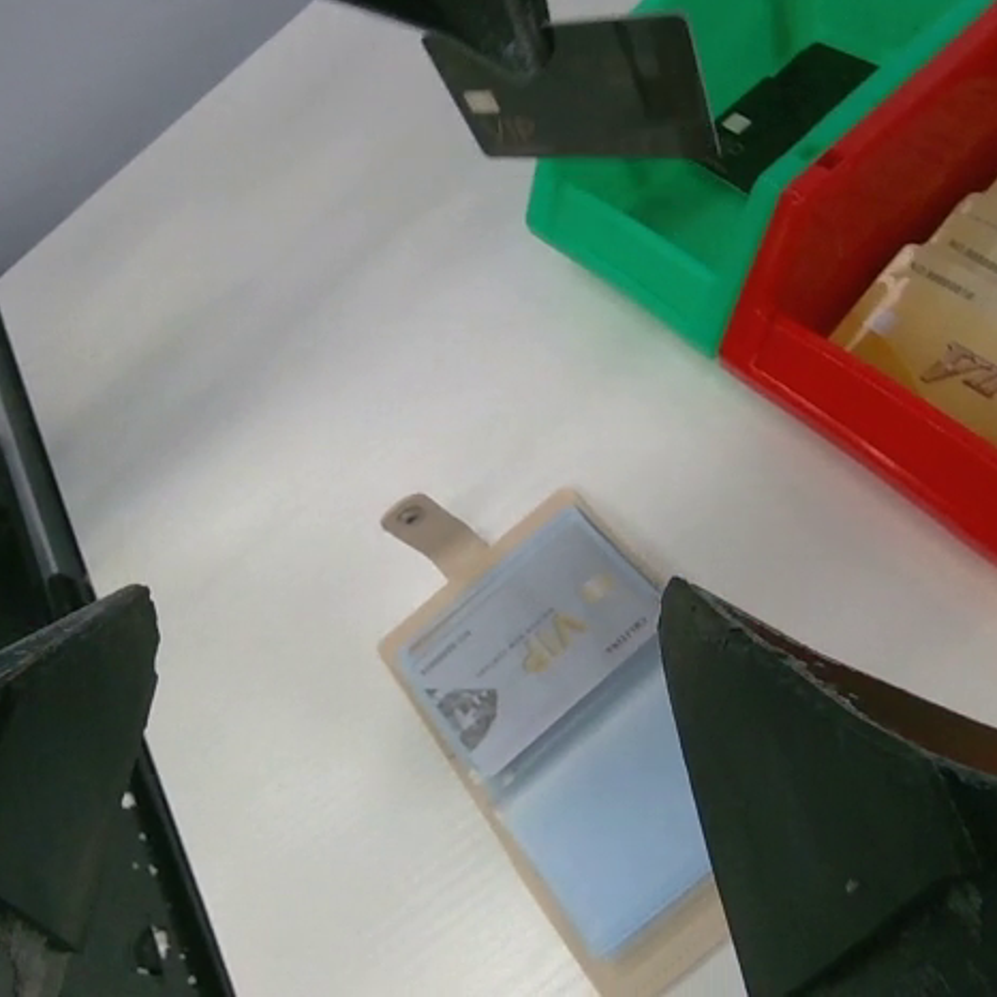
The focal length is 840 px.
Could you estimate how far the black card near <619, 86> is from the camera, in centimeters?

24.2

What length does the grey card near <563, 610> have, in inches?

3.7

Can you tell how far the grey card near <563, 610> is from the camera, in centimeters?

31.4

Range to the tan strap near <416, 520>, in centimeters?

32.9

